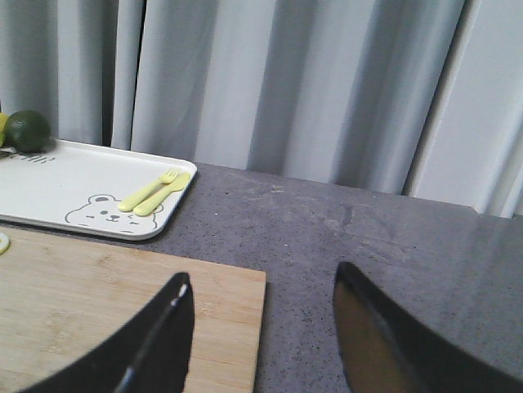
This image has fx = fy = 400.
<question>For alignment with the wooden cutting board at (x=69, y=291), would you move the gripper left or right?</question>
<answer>left</answer>
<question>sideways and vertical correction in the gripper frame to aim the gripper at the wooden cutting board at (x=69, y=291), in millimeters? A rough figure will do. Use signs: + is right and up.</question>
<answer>[-181, -153]</answer>
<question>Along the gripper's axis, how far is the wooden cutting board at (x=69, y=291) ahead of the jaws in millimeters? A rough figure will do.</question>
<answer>222</answer>
